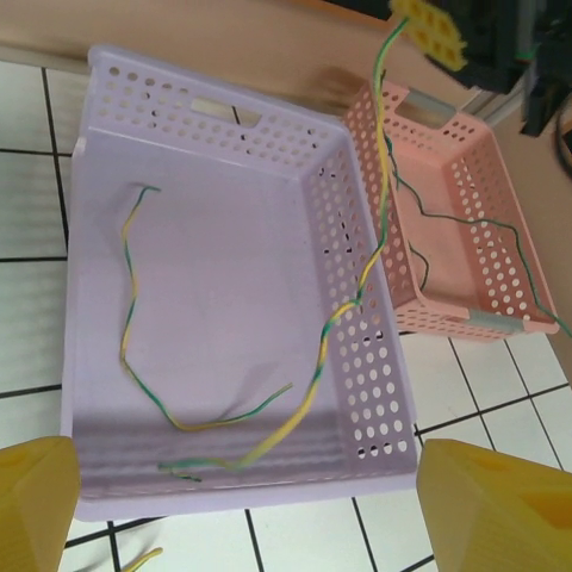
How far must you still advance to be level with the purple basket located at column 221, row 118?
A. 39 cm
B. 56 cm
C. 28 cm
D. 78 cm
A. 39 cm
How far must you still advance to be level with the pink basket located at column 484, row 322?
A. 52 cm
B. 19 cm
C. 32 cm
C. 32 cm
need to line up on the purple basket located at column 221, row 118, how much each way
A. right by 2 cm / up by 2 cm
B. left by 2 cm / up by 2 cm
B. left by 2 cm / up by 2 cm
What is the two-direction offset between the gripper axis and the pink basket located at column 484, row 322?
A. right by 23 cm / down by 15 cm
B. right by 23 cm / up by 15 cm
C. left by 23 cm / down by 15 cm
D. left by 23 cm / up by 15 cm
A. right by 23 cm / down by 15 cm
